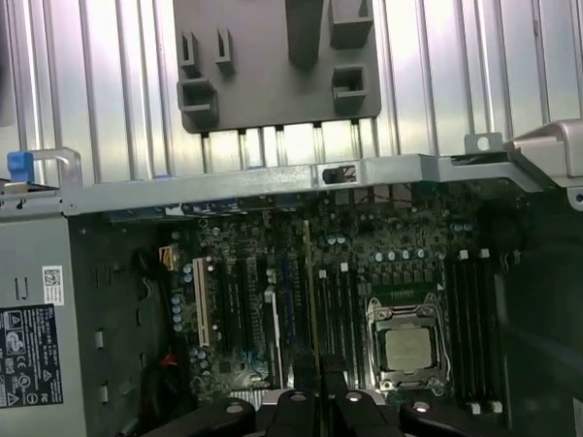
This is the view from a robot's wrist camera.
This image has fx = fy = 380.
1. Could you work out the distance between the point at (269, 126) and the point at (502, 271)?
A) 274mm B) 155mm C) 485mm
A) 274mm
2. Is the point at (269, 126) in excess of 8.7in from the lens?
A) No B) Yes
B) Yes
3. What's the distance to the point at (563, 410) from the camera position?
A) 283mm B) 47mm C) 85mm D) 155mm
A) 283mm
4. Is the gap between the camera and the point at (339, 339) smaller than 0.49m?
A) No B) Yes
B) Yes
